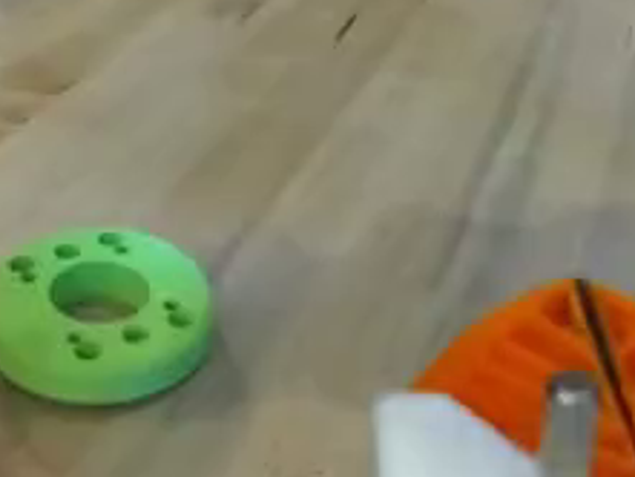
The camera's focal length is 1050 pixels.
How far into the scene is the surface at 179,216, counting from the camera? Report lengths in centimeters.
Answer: roughly 48.5 centimeters
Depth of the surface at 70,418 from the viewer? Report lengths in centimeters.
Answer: roughly 37.5 centimeters
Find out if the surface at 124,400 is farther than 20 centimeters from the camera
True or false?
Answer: true
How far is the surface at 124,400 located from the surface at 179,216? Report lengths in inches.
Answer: roughly 4.9 inches
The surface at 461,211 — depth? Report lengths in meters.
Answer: roughly 0.520 meters
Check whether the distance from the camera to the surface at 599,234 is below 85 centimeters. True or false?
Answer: true
